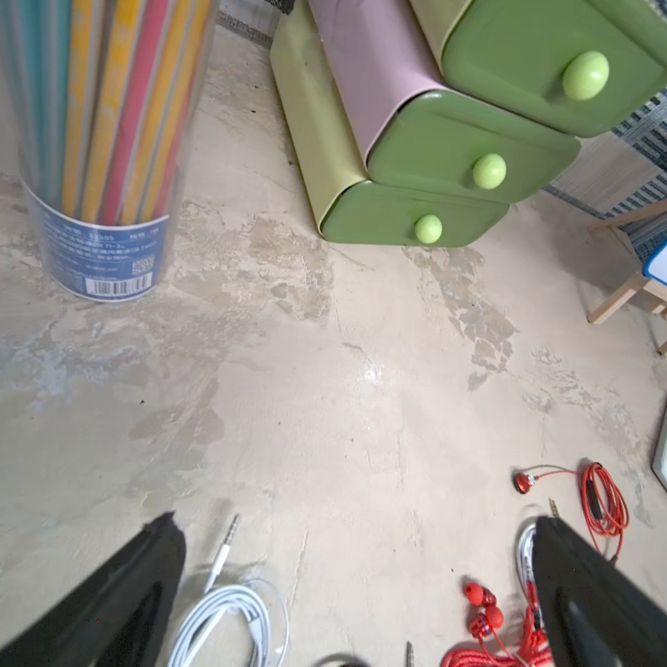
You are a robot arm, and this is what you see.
<question>Were the photo reflected across its horizontal midline, where would the barcode label @ <99, 288> end up, left or right?
a) left b) right</question>
<answer>a) left</answer>
<question>Does the top drawer @ <510, 49> come after or before the image centre in a left-to-right scan?
a) after b) before</question>
<answer>a) after</answer>
<question>Is the barcode label @ <99, 288> neither left of the centre nor in the exact middle of the photo?
a) yes b) no</question>
<answer>b) no</answer>
